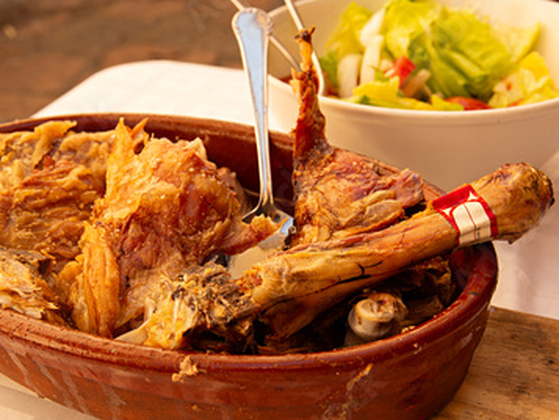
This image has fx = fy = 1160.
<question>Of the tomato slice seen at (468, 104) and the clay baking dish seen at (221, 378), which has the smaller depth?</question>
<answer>the clay baking dish</answer>
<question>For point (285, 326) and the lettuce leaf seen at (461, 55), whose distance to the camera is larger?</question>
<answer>the lettuce leaf seen at (461, 55)</answer>
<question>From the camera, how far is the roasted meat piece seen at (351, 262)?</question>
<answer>54.1 cm</answer>
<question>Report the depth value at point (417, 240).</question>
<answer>54.5 cm</answer>
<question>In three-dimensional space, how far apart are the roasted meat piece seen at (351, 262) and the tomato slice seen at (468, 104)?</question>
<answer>25.4 cm</answer>
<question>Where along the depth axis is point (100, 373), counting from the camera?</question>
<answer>53.0 cm</answer>
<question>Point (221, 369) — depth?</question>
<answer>51.1 cm</answer>
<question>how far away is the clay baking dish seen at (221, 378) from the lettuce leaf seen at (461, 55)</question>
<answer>36.4 cm</answer>
